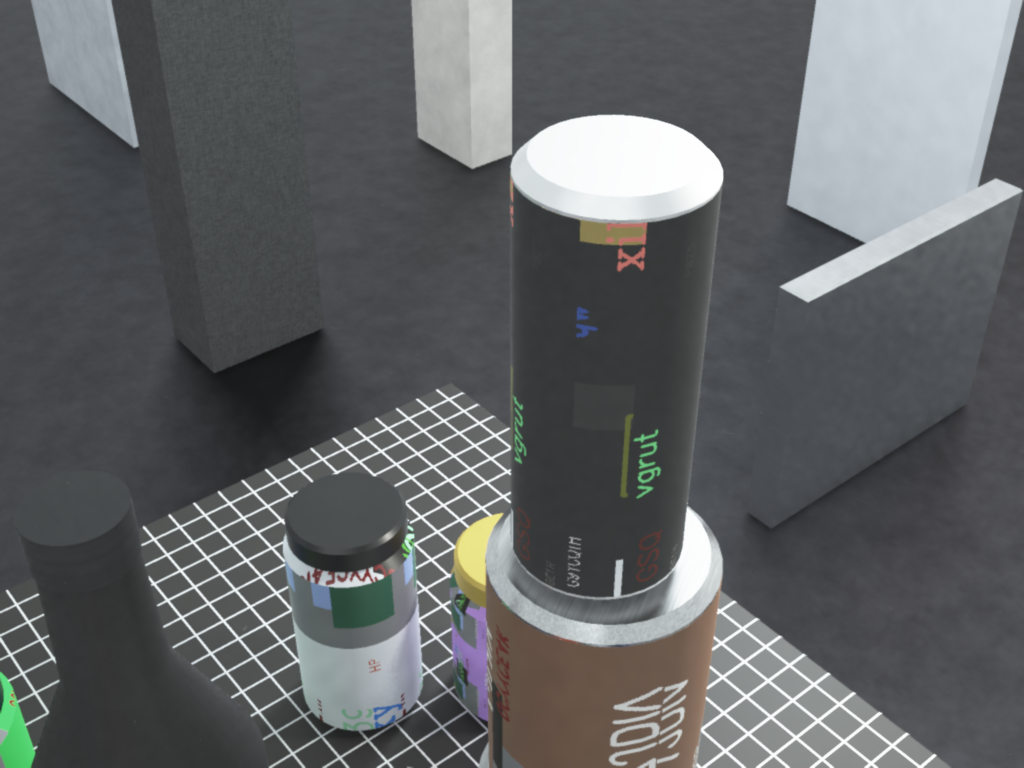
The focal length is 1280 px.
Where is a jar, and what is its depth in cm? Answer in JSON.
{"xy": [354, 599], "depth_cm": 59.1}
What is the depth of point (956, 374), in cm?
223.0
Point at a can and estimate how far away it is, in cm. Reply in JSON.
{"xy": [607, 347], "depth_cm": 32.1}
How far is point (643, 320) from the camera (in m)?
0.317
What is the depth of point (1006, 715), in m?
1.756
